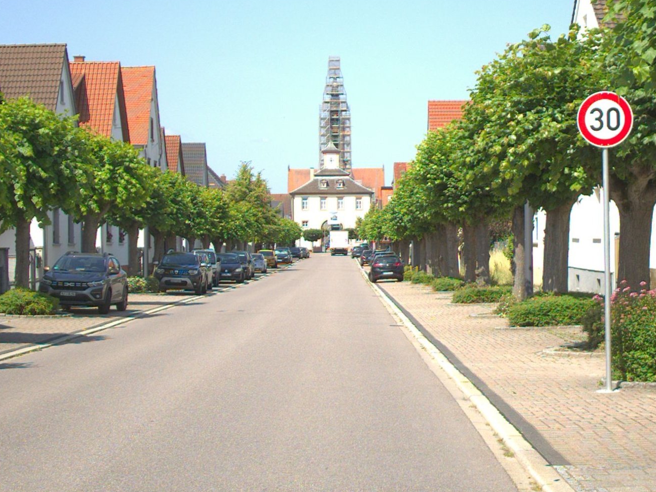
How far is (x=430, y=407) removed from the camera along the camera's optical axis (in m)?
18.4

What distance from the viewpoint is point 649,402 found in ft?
58.6

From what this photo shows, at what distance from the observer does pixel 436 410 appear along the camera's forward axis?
17.7 meters

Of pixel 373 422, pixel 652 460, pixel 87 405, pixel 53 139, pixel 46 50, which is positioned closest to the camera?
pixel 652 460

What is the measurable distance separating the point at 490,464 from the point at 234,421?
3.55 meters

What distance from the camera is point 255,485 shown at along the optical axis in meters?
11.8

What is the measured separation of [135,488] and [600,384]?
993 cm

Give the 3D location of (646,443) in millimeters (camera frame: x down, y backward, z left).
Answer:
(1644, -14239, -2669)

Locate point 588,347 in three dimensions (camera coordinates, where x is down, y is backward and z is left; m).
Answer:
(1.64, -27.77, -4.25)

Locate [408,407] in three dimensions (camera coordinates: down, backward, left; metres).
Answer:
(1.70, -18.12, -0.85)

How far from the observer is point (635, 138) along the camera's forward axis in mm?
18173

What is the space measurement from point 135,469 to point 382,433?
330cm

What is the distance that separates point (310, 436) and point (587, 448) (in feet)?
8.01

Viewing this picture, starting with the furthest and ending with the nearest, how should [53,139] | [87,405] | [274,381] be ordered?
[53,139] > [274,381] > [87,405]

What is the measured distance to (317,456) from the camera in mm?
13579

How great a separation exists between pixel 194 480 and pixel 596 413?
6.30 m

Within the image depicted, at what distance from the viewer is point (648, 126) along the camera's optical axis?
18.2 meters

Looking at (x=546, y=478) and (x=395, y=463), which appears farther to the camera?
(x=395, y=463)

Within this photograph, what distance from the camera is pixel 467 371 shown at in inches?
936

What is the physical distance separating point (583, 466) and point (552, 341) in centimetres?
1709

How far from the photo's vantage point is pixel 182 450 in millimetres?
13774

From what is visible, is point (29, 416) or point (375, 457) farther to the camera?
point (29, 416)

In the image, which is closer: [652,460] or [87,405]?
[652,460]
